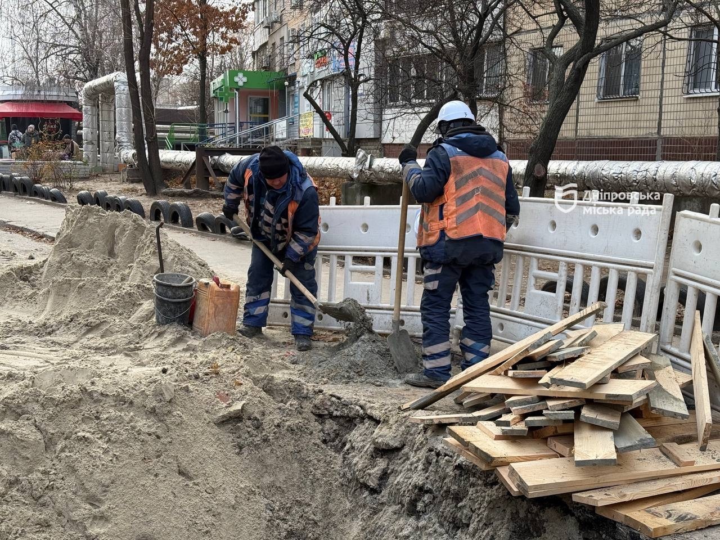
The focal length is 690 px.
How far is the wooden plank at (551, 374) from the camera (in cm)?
341.0
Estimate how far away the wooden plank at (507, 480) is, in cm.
315.2
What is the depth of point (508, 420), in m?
3.373
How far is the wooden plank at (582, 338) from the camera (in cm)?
378.5
